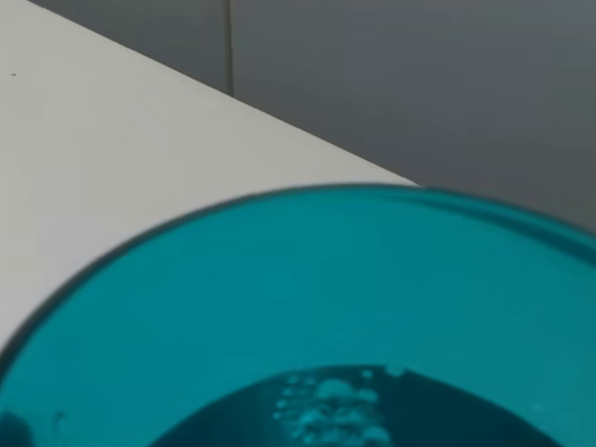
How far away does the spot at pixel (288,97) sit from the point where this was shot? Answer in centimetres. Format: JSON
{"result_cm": 45.5}

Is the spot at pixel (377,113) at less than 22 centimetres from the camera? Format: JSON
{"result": false}

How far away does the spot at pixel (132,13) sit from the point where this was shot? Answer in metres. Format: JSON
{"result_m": 0.489}

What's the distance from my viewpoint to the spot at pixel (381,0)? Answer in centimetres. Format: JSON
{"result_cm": 38.2}

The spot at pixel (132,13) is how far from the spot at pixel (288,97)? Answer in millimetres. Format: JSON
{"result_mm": 114}

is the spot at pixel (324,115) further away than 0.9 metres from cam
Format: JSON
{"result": false}

